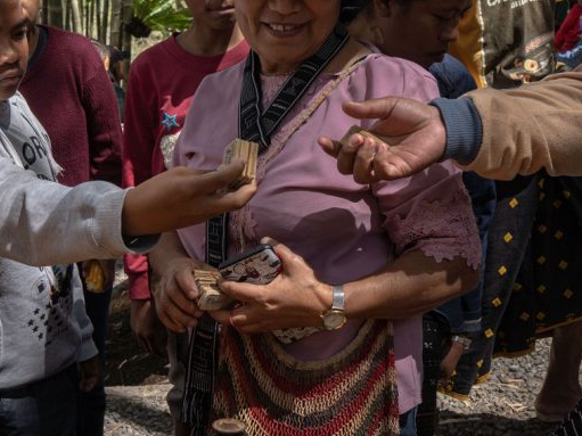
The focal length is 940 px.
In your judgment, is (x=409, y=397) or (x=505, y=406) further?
(x=505, y=406)

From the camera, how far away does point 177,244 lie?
171cm

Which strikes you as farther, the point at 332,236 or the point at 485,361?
the point at 485,361

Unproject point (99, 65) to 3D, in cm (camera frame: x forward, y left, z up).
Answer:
(281, 58, 46)

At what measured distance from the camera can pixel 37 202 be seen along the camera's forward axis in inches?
57.3

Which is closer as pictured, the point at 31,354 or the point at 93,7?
the point at 31,354

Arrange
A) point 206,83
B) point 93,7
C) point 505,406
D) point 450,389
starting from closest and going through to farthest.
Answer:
1. point 206,83
2. point 450,389
3. point 505,406
4. point 93,7

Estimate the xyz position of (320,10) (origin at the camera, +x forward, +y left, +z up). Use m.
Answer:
(1.59, -0.05, 0.35)

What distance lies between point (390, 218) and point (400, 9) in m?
0.63

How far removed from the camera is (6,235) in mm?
1497

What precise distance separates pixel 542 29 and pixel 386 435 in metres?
1.55

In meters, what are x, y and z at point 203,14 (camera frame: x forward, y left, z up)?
(2.70, 0.25, 0.59)

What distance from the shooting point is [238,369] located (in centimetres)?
158

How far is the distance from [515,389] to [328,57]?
2.35m

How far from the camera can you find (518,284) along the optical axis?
108 inches

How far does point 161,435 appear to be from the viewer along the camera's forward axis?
334cm

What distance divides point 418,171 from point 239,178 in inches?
11.3

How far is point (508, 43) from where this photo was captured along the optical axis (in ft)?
8.78

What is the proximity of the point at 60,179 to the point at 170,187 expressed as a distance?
1405 millimetres

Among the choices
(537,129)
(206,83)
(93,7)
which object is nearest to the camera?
(537,129)

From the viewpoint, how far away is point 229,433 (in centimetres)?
109

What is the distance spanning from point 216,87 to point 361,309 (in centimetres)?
50

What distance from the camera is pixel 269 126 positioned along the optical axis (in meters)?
1.57
